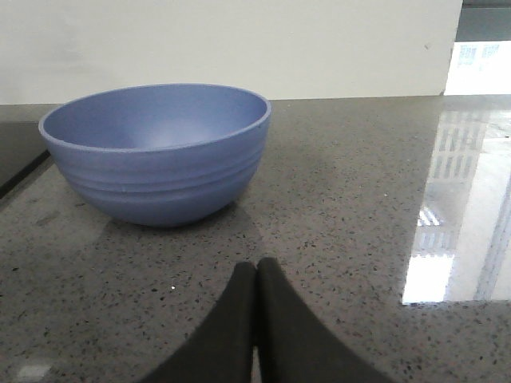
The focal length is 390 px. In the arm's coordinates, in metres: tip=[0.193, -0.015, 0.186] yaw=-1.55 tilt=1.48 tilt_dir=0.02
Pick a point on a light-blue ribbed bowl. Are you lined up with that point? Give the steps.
Light-blue ribbed bowl: at (156, 152)
Going straight down, the gripper lands: below the image
Offset right in the image ≈ -0.051 m
Offset up in the image ≈ 0.096 m
Image right, in the arm's axes = (cos(yaw), sin(yaw)) = (cos(-1.55), sin(-1.55)) = (0.021, -1.000)
Image up, in the arm's axes = (-sin(yaw), cos(yaw)) = (1.000, 0.021)
Move = offset right × image right + offset up × image up = -0.051 × (0.021, -1.000) + 0.096 × (1.000, 0.021) = (0.095, 0.053) m
Target = tip + move = (0.193, -0.015) + (0.095, 0.053) = (0.288, 0.038) m
Length of the move = √(0.095² + 0.053²) = 0.109 m
Lined up (within 0.02 m)? 0.109 ≥ 0.02, so no
